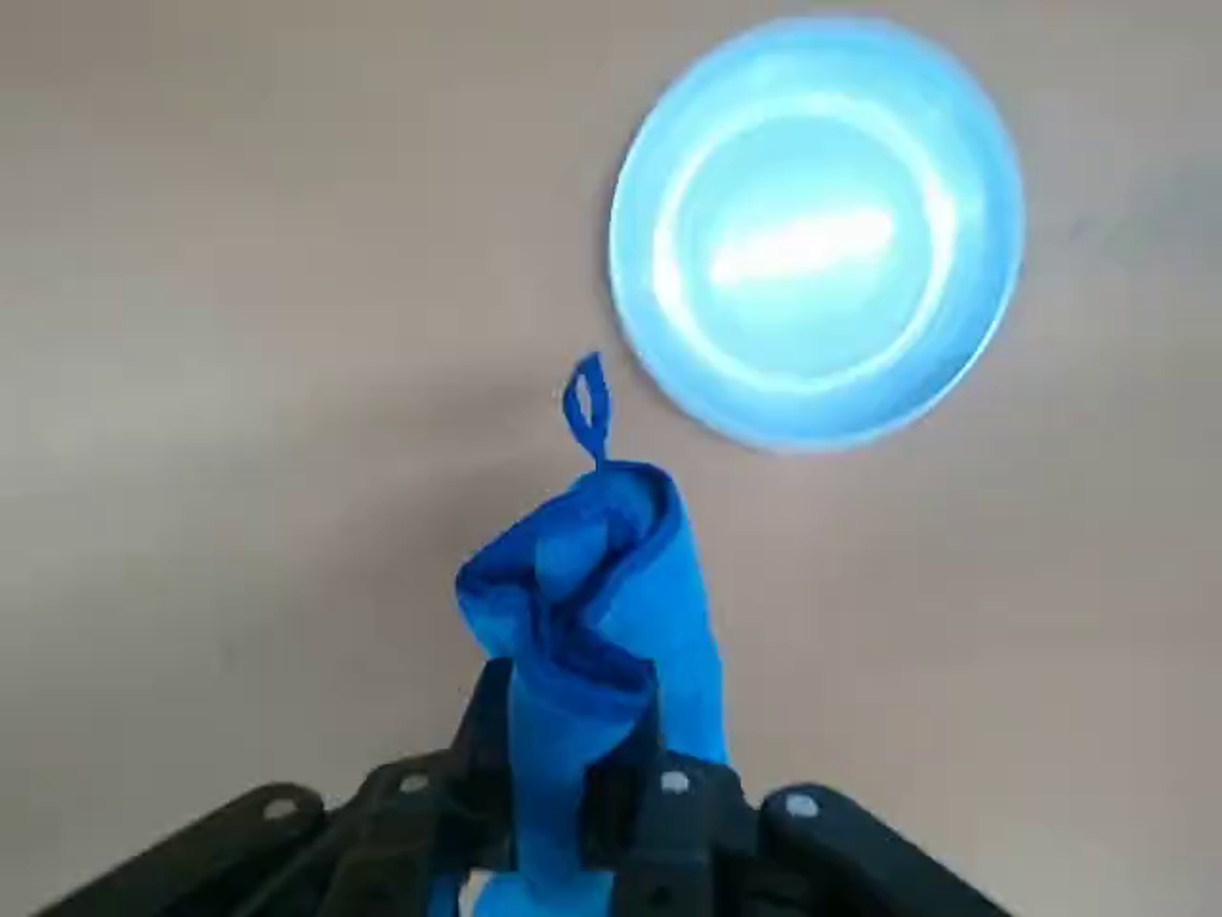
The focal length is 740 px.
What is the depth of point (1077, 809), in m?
0.431
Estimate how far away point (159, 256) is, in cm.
37.3
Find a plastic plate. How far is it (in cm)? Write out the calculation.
Pixel: (818, 230)
Opposite edges: (609, 222), (1023, 248)
Size in the image = √((1023 − 609)² + (248 − 222)²) = 415 px
True size ≈ 19.8 cm
Distance = focal length × true size / size in the image = 740 × 19.8 / 415 = 35.3 cm
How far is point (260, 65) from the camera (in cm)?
35.7
